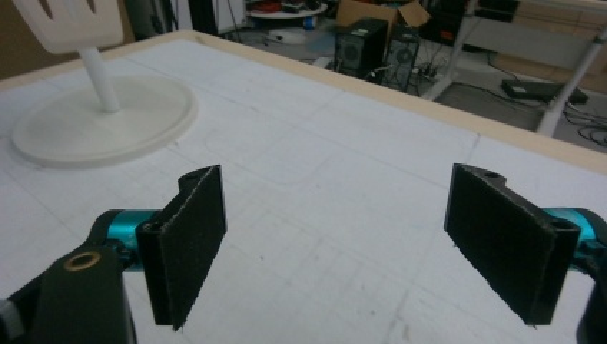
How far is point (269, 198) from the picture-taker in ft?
1.00

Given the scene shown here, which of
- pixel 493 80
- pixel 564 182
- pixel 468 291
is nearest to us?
pixel 468 291

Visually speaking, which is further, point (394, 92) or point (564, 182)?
point (394, 92)

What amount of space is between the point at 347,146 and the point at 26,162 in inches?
13.96

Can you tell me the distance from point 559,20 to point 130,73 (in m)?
2.07

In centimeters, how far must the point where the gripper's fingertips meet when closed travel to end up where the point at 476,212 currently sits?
4.7

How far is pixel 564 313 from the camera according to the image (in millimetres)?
225

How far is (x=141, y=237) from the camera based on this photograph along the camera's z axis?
0.07m

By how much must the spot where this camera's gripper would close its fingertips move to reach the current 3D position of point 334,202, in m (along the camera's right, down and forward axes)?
(0.021, 0.024, 0.190)

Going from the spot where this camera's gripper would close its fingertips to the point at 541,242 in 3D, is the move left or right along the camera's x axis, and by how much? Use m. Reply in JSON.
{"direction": "right", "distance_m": 0.040}

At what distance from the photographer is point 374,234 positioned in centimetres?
27.5

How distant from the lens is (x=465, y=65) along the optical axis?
2321mm

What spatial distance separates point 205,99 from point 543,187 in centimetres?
43.2

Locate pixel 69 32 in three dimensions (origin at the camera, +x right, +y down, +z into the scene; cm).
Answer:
(-24.8, -14.7, 32.7)

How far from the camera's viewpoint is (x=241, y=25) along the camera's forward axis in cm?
263.1

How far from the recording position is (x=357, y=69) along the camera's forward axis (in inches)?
67.86

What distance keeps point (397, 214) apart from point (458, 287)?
0.262 feet

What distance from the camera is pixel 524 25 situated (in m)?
1.64

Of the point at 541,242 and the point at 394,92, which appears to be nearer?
the point at 541,242

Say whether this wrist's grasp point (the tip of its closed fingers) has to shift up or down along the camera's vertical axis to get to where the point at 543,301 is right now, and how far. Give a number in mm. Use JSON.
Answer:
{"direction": "down", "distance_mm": 21}

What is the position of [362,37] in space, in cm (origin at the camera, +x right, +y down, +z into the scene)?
(31.0, -69.4, 161.4)

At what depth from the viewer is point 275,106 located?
0.44 m

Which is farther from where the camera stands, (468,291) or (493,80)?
(493,80)

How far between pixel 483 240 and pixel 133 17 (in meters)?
2.61

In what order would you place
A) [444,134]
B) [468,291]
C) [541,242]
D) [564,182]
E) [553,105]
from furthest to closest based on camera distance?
[553,105] > [444,134] > [564,182] > [468,291] > [541,242]

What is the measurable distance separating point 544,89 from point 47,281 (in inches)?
97.29

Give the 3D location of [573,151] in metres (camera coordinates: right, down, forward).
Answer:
(0.340, -0.025, 0.388)
